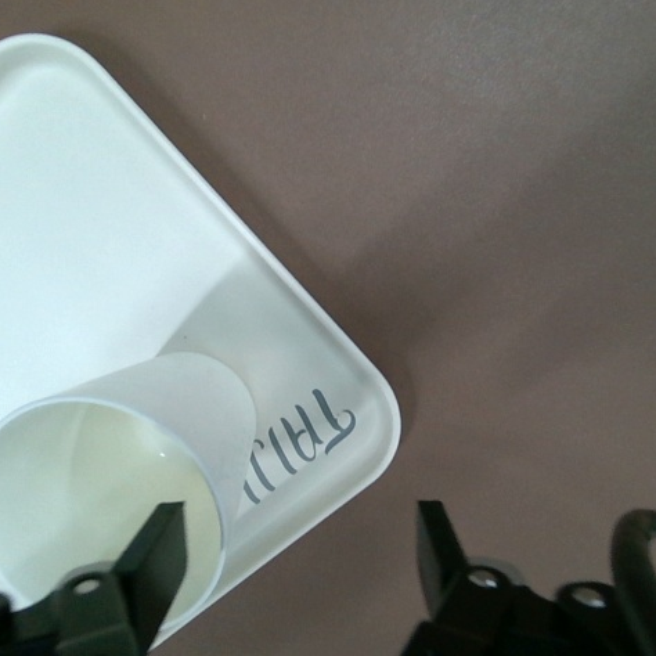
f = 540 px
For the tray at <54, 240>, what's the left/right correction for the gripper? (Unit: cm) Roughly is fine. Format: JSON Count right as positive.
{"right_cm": -10}
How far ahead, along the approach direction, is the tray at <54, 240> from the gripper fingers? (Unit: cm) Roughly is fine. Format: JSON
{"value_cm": 6}
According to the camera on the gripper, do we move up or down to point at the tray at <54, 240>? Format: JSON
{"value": "up"}
